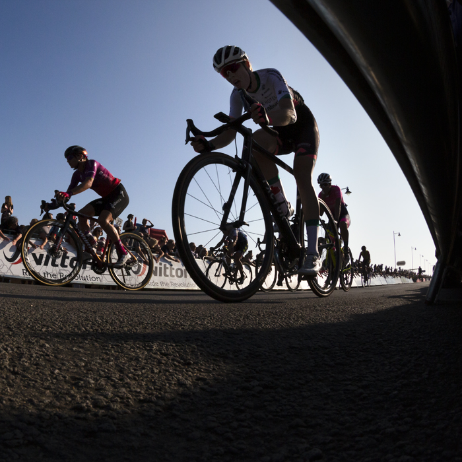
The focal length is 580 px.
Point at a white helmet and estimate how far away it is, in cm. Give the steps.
Pixel: (228, 57)
Opposite edges: (213, 63), (243, 50)
Size in the image = √((243 - 213)² + (63 - 50)²) = 33 px
Real size ≈ 17.9 cm
Depth = focal length · real size / size in the image = 580 · 17.9 / 33 = 314.6 cm
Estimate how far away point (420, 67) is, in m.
1.609
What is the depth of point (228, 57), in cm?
324.5
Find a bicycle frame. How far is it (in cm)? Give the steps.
Pixel: (260, 179)
Opposite edges: (218, 114), (294, 257)
Size in the image = √((294 - 218)² + (257 - 114)²) = 162 px
Real size ≈ 90.0 cm
Depth = focal length · real size / size in the image = 580 · 90.0 / 162 = 322.2 cm
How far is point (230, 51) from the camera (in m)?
3.245
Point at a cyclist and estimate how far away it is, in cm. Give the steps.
Pixel: (288, 140)
Opposite edges: (230, 45), (319, 267)
Size in the image = √((319 - 230)² + (267 - 45)²) = 239 px
Real size ≈ 140.0 cm
Depth = focal length · real size / size in the image = 580 · 140.0 / 239 = 339.7 cm
